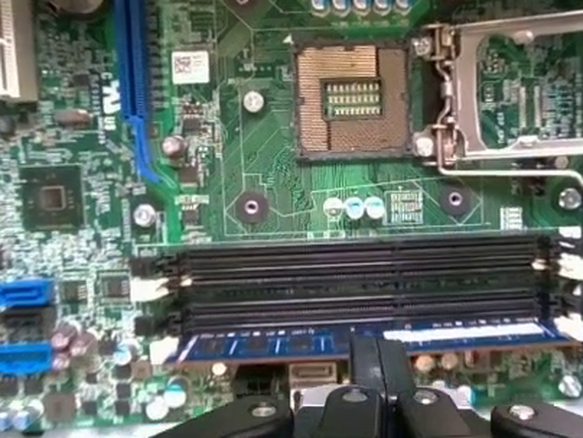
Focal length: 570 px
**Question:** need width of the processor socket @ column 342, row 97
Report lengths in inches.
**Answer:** 1.6 inches

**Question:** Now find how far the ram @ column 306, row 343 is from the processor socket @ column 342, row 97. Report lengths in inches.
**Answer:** 3.4 inches

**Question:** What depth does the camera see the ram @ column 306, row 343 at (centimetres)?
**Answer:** 19.6 centimetres

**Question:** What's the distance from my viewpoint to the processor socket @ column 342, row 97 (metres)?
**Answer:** 0.205 metres

